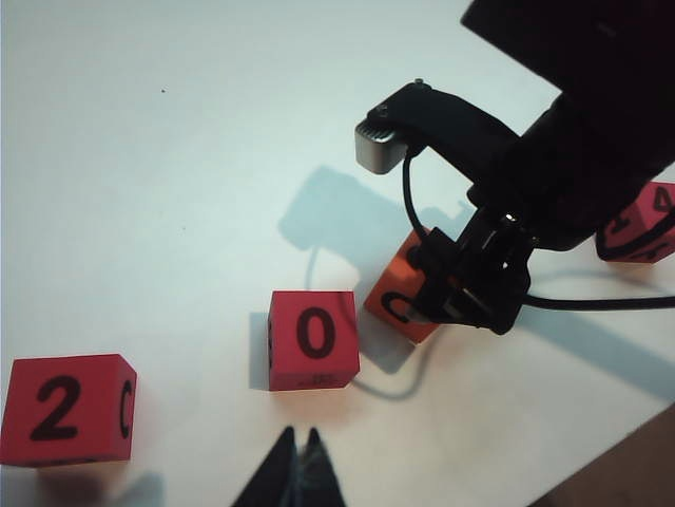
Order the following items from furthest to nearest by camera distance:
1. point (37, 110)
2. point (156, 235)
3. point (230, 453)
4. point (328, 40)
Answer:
1. point (328, 40)
2. point (37, 110)
3. point (156, 235)
4. point (230, 453)

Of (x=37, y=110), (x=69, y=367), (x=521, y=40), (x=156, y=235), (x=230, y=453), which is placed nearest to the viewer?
(x=521, y=40)

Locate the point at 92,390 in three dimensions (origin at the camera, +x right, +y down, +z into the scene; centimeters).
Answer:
(-13.1, 7.0, 24.8)

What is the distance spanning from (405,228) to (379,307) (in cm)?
8.2

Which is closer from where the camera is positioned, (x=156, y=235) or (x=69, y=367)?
(x=69, y=367)

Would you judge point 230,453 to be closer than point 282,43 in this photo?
Yes

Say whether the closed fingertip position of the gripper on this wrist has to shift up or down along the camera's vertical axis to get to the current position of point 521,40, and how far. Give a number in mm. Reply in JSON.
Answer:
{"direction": "up", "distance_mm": 119}

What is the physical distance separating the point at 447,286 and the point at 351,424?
0.13 m

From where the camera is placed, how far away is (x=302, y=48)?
18.01 inches

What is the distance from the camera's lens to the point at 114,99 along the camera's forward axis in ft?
1.28

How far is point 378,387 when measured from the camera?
327mm

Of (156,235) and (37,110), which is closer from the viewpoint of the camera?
(156,235)

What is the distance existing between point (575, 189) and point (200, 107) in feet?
1.01

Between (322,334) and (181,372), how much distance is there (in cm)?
9.8

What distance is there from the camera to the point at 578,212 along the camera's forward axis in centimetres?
22.3

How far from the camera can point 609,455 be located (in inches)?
13.19

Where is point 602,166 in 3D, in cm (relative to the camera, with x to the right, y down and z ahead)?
(10.8, -3.7, 20.4)

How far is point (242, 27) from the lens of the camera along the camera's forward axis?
0.45m

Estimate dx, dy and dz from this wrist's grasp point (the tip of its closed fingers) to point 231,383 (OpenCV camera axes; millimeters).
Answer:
(-65, 46, 216)

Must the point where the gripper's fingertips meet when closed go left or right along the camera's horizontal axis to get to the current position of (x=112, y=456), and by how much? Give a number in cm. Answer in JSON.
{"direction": "left", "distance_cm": 11.3}

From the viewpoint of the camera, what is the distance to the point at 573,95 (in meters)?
0.19

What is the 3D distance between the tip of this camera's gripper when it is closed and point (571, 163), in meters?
0.17

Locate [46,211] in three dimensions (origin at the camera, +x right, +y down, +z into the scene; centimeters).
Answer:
(-21.0, -3.0, 33.8)

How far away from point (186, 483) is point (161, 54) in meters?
0.34

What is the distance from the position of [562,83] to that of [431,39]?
0.35 metres

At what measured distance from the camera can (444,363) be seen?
343 millimetres

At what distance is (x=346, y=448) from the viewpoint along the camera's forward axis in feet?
1.00
